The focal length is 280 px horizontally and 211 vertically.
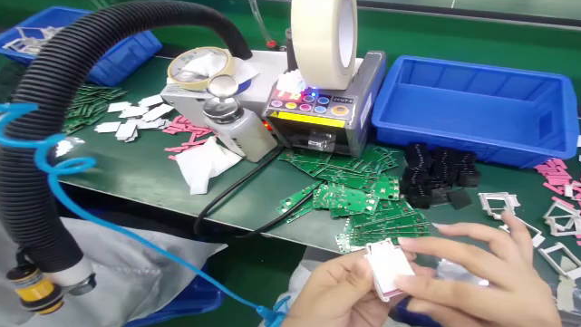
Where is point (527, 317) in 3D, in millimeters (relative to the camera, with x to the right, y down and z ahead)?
(125, 110, 137)

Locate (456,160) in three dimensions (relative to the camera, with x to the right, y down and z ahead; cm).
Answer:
(22.0, -0.4, 34.5)

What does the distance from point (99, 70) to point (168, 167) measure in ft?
0.917

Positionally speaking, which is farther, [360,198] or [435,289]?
[360,198]

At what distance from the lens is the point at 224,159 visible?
0.433 meters

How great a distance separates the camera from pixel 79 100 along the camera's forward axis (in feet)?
1.800

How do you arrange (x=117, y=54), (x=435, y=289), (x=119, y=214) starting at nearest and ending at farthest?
1. (x=435, y=289)
2. (x=117, y=54)
3. (x=119, y=214)

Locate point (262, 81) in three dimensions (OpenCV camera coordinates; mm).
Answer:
(-37, -148, 388)

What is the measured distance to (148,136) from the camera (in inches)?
19.95

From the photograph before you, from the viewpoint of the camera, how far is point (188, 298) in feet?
3.120

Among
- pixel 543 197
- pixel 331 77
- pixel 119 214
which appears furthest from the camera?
pixel 119 214

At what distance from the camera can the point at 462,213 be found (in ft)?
1.083

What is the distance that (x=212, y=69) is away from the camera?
378 mm

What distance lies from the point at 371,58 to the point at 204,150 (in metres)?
0.293

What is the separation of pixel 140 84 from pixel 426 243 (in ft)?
2.041

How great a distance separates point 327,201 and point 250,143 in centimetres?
14.4

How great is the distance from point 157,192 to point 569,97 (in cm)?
59.3

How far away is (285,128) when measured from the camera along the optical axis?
0.343 m

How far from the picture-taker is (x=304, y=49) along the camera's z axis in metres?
0.222

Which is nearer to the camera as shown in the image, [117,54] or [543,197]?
[543,197]

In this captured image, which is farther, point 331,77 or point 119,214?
point 119,214

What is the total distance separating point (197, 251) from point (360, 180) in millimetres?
539

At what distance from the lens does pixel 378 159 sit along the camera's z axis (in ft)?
1.265
